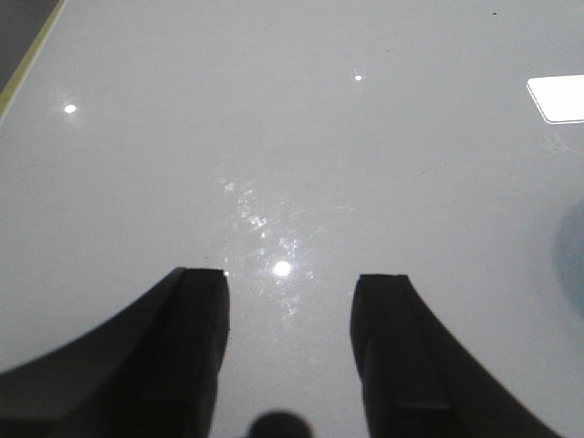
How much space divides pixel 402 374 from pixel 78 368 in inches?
2.13

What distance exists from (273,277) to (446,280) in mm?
142

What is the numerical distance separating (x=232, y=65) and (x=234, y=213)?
24.1 cm

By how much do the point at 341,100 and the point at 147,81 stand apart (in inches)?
9.71

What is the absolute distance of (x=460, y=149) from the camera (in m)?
0.454

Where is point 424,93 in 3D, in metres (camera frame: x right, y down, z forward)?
(0.150, -0.120, 0.512)

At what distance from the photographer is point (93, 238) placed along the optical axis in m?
0.416

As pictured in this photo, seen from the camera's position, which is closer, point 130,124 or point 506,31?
point 130,124

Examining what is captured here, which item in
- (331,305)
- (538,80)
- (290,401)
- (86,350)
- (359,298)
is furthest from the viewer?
(538,80)

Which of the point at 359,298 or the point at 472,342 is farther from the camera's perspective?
the point at 472,342

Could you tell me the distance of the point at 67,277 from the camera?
1.285ft

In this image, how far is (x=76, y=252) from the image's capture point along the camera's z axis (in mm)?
408

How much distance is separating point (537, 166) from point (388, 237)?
0.168 meters

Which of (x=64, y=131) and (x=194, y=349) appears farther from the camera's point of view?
(x=64, y=131)

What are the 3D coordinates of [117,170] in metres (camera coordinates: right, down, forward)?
(-0.184, -0.030, 0.470)

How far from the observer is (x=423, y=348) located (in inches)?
3.40

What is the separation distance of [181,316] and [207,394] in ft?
0.057

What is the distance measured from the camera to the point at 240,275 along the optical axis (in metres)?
0.380

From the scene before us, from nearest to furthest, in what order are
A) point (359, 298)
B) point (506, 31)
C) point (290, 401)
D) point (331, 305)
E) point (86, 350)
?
point (86, 350) < point (359, 298) < point (290, 401) < point (331, 305) < point (506, 31)

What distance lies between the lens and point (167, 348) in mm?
87

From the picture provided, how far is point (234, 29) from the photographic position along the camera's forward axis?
0.626m

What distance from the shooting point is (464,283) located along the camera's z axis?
36.1cm

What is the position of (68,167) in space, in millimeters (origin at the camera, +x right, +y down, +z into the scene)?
(-238, -33, 479)
